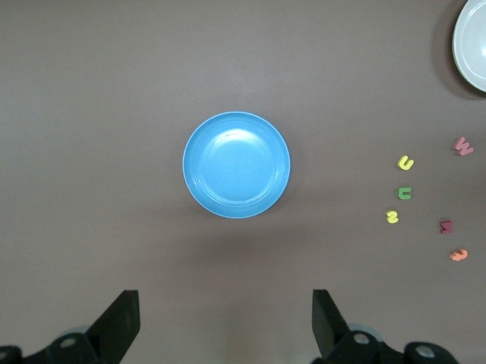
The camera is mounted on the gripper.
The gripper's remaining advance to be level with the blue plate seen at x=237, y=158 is 0.40 m.
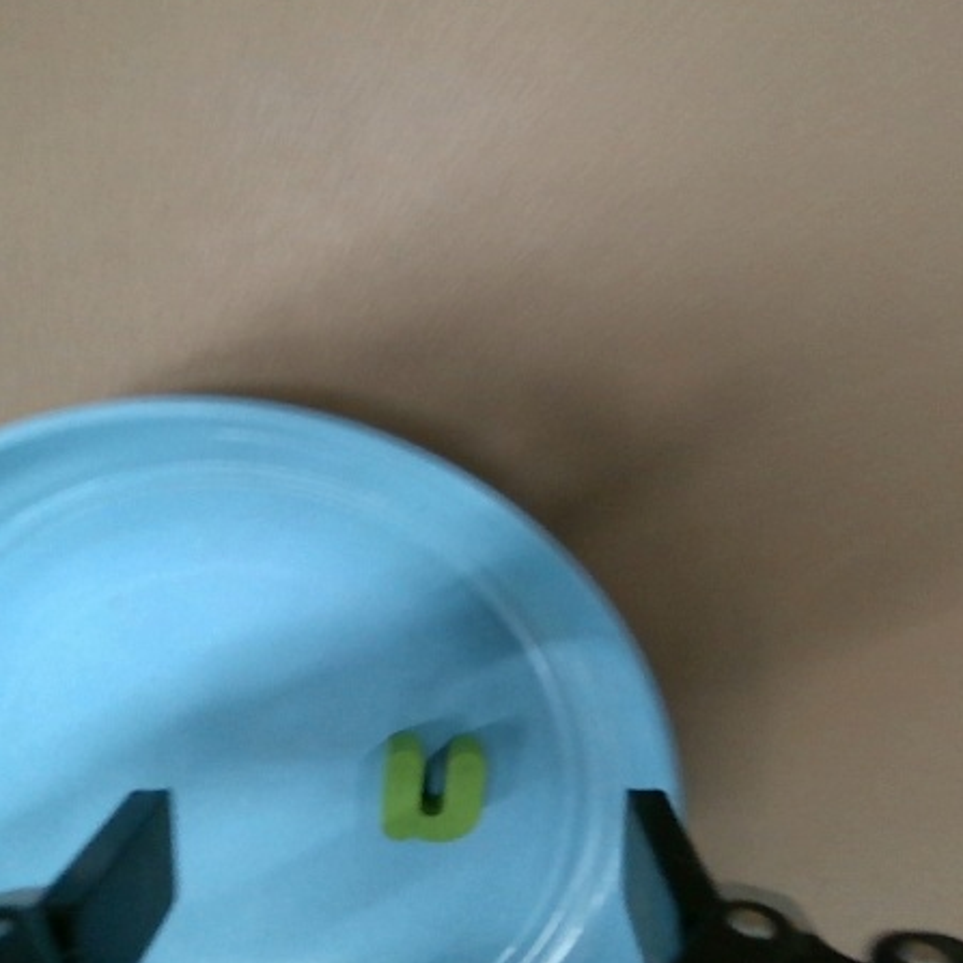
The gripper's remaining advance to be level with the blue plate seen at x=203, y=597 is 0.02 m.
